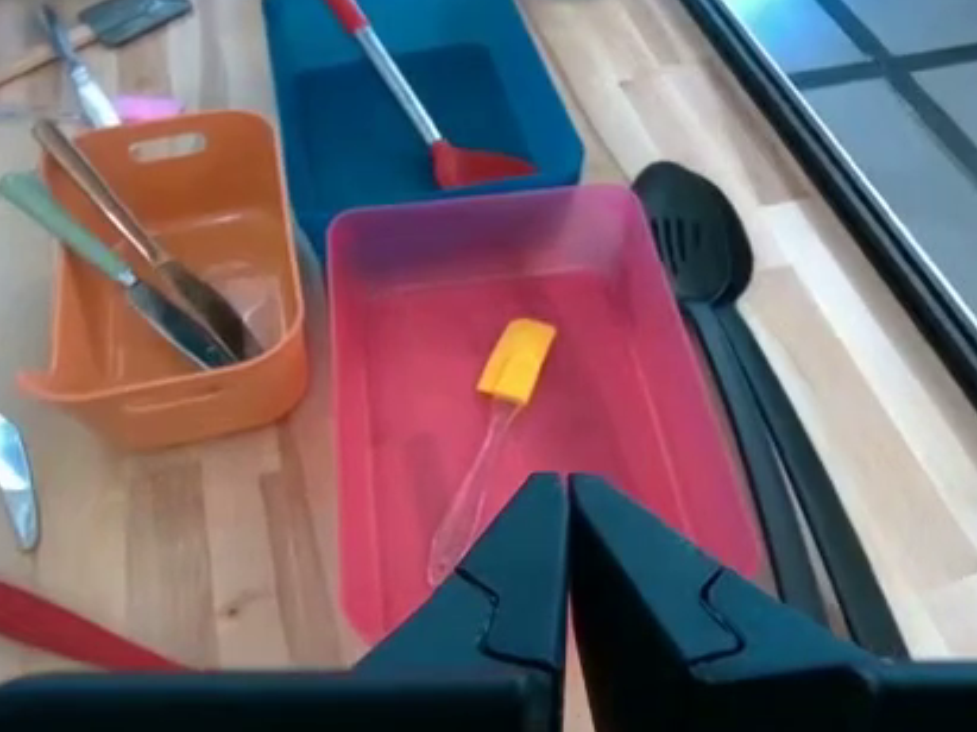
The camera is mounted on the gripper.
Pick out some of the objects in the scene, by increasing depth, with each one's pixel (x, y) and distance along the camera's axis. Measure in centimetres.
yellow silicone brush: [509, 376], 46.0 cm
butter knife: [203, 300], 46.6 cm
pink plastic bin: [421, 295], 50.6 cm
black plastic spoon: [702, 241], 51.1 cm
orange plastic basket: [207, 188], 51.6 cm
butter knife: [101, 112], 60.0 cm

